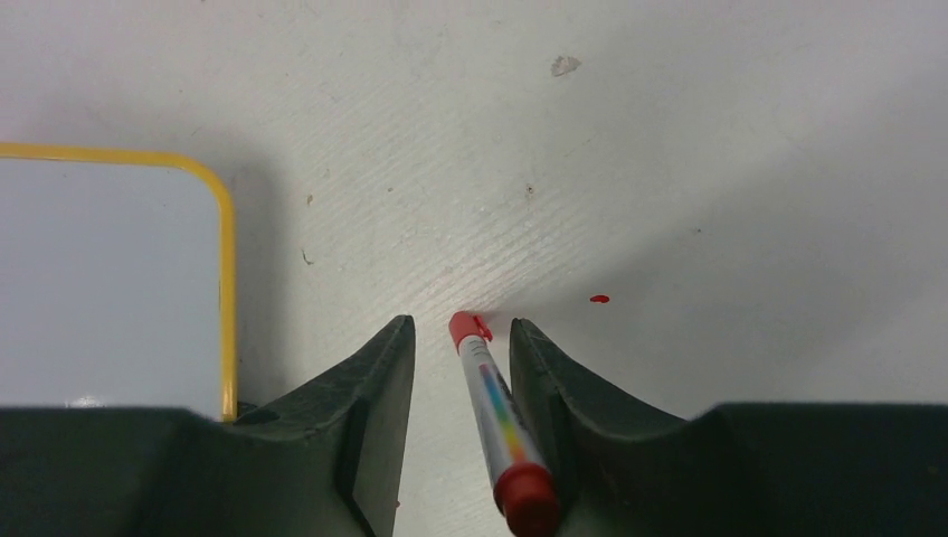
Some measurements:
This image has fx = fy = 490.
which way to nudge the arm for the red plastic cap at (x=524, y=495), left or right right
What distance is the red plastic cap at (x=524, y=495) from the camera at, in mm? 80 millimetres
